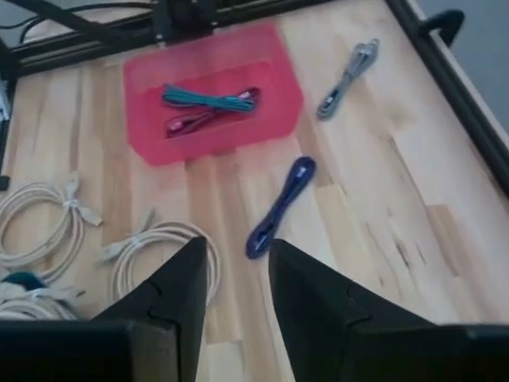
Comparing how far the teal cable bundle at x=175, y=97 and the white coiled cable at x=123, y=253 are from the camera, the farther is the teal cable bundle.
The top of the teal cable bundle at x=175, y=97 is 2.6 centimetres above the table.
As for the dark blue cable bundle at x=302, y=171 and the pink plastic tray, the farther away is the pink plastic tray.
